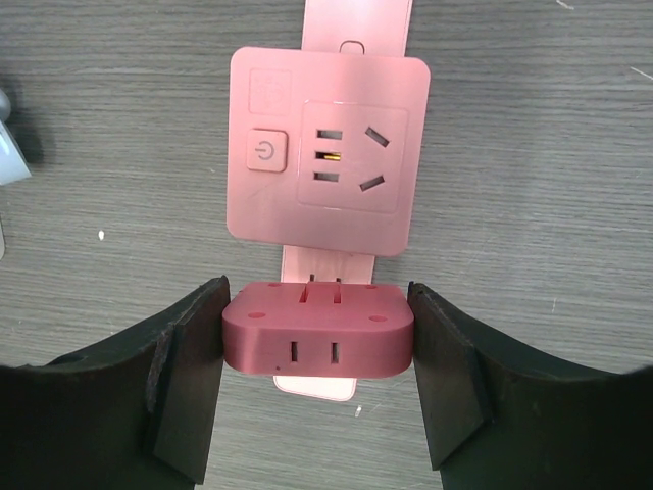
Depth reading at the spot at pixel (x=327, y=190)? A rough figure will do.
Answer:
I'd estimate 123 mm.
Depth to the spot at pixel (x=405, y=419), please. A rough figure will do.
Answer:
Approximately 237 mm.
What is the depth value of the spot at pixel (x=503, y=228)? A rough figure will do.
Answer:
About 201 mm.
Distance from camera: which is greater, the spot at pixel (x=272, y=112) or the spot at pixel (x=265, y=257)?
Answer:
The spot at pixel (x=265, y=257), I'd say.
How far is the spot at pixel (x=265, y=257) away from the spot at pixel (x=429, y=103)? A rough figure will do.
Answer:
117 mm or so.
Roughly how far is the spot at pixel (x=503, y=228) from the spot at pixel (x=272, y=112) in the actual scene? A rough figure will do.
Answer:
About 137 mm, straight-line.
